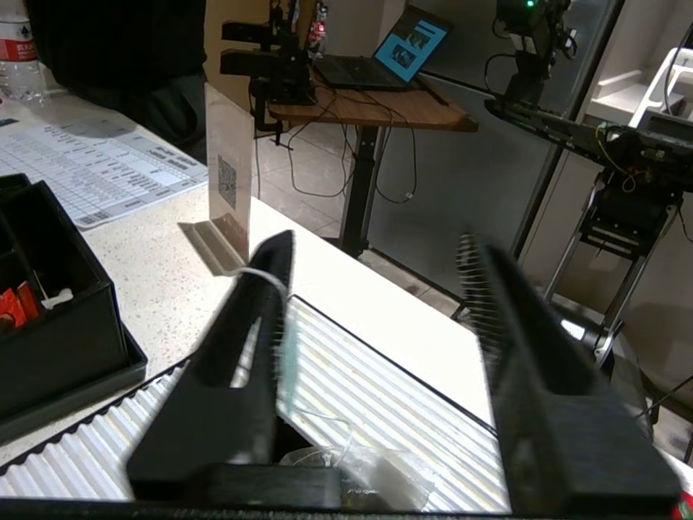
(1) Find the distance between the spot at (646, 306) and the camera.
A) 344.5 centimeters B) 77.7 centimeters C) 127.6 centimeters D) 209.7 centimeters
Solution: C) 127.6 centimeters
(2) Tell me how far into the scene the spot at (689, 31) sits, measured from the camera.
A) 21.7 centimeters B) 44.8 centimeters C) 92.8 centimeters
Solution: C) 92.8 centimeters
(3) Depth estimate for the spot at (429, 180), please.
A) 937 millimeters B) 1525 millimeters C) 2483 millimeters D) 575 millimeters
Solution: B) 1525 millimeters
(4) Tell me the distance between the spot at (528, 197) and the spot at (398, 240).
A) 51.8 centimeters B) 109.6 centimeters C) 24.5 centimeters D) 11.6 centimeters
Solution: A) 51.8 centimeters
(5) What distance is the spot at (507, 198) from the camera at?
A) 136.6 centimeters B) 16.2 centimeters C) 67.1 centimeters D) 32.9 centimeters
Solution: A) 136.6 centimeters
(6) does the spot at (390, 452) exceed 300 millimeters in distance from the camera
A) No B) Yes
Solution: A) No
